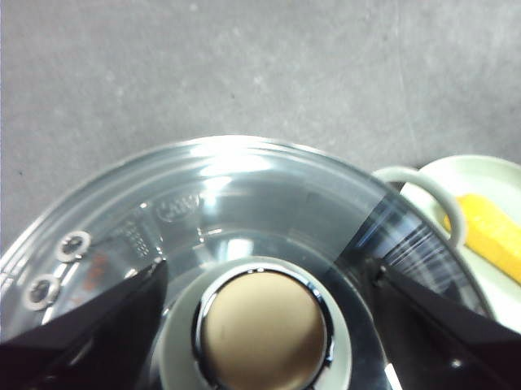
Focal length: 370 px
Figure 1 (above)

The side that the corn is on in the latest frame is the right.
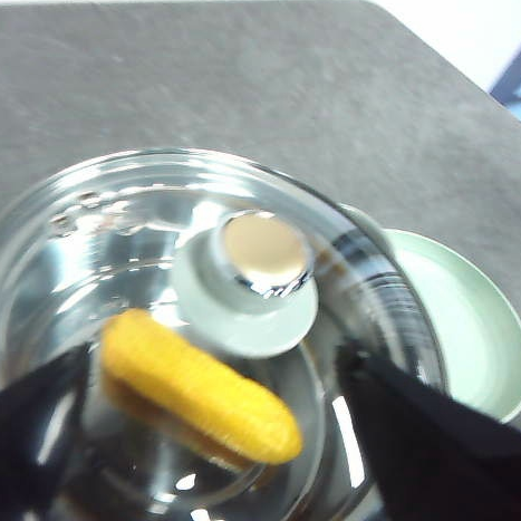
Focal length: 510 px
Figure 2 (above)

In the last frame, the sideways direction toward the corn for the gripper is left.
